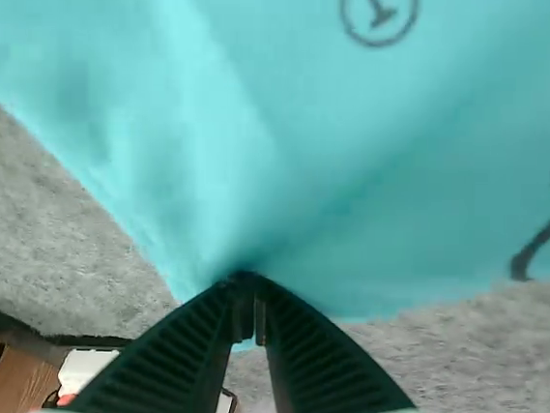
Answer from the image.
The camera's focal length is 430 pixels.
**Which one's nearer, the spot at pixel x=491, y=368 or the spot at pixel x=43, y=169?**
the spot at pixel x=43, y=169

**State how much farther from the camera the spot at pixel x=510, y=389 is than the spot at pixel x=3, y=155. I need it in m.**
0.040m

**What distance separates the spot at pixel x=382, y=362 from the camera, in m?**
0.194m

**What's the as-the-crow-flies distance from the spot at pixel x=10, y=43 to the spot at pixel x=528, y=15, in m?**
0.116m

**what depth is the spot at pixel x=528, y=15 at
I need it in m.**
0.087m

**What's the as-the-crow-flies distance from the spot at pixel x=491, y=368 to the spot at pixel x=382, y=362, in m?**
0.045m

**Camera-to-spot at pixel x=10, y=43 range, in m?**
0.107m

